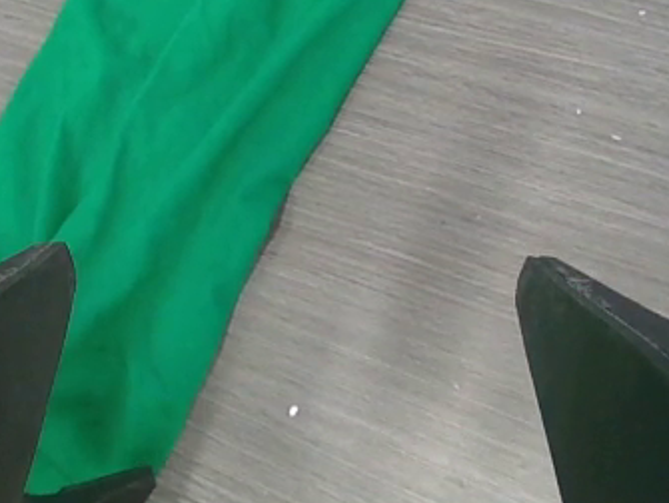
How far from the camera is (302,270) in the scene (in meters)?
0.406

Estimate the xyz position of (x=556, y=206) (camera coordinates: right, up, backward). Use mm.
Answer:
(106, 22, -377)

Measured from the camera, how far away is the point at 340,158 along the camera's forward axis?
407mm

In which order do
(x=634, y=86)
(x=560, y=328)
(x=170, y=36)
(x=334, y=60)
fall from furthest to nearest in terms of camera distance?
(x=170, y=36) → (x=334, y=60) → (x=634, y=86) → (x=560, y=328)

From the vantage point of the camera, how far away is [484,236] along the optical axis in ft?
1.260

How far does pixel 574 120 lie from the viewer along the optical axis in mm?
379

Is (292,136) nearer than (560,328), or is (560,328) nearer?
(560,328)

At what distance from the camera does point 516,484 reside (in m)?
0.369

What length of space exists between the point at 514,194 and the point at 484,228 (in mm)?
22

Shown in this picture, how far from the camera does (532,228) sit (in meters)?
0.378

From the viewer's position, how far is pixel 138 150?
429 millimetres

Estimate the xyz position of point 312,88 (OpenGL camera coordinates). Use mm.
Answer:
(-12, 86, -405)

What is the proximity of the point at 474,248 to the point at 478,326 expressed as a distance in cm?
3.7

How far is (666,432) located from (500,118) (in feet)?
1.020

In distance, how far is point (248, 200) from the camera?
40.6 cm

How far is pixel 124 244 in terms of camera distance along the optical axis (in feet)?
1.388

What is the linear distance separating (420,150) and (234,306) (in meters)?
0.125

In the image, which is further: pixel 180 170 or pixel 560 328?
pixel 180 170

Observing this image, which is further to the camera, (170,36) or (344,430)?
(170,36)

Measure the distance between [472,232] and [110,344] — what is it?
7.74 inches

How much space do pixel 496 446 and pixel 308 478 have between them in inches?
3.63

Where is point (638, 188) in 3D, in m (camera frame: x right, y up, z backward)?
(0.141, 0.030, -0.368)

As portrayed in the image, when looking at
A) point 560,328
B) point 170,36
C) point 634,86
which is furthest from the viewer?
point 170,36
